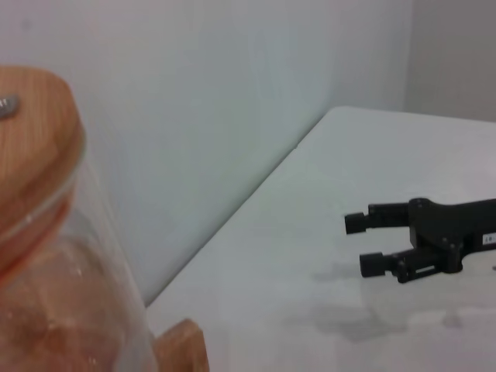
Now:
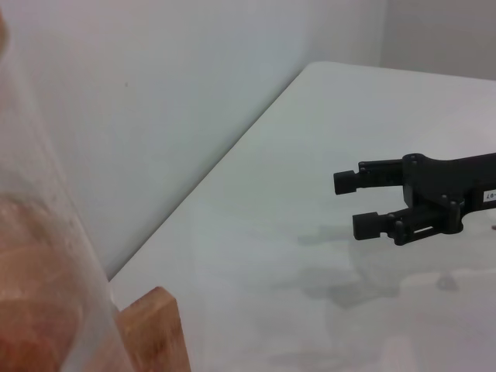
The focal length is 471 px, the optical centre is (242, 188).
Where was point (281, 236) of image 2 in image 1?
[297, 272]
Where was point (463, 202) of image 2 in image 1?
[461, 245]
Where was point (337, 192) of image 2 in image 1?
[348, 232]
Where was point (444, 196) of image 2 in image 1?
[444, 239]
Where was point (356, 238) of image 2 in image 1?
[363, 276]
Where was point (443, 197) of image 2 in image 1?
[444, 240]
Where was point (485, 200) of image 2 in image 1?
[484, 242]
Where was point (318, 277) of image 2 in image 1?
[331, 311]
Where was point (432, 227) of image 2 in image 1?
[433, 267]
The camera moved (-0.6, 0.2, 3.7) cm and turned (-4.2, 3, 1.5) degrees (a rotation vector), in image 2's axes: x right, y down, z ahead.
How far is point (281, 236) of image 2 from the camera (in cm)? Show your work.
Match in image 1: (297, 272)
Lens distortion: small
Without the rotation = (297, 272) rotated by (4.2, -3, -1.5) degrees = (273, 235)
Parallax in x = 273 - 281 = -8 px, too small to triangulate
Estimated depth ≈ 47.8 cm
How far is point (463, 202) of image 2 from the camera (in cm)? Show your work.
Match in image 1: (461, 245)
Lens distortion: small
Without the rotation = (461, 245) rotated by (4.2, -3, -1.5) degrees = (431, 204)
Parallax in x = 431 - 463 = -32 px
Pixels from centre = 431 - 242 = 189 px
Depth = (focal length * move right - pixels from centre * move ahead) / parallax = (471 * (-0.6) - 189 * 3.7) / (-32) = (-282.6 - 699.3) / (-32) = -981.9 / (-32) = 30.7 cm
